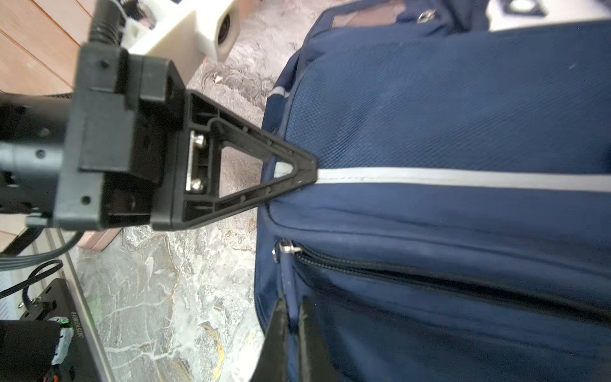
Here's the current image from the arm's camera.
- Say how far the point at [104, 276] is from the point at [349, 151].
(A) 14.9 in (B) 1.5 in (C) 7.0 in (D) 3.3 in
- (A)
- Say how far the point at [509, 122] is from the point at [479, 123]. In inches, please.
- 0.4 in
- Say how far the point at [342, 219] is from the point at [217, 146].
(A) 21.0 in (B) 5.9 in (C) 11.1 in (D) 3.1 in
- (D)
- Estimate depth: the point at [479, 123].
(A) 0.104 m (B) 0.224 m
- (A)
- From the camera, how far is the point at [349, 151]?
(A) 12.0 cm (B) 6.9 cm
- (A)
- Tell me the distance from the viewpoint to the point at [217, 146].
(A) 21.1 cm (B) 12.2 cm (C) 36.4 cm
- (B)
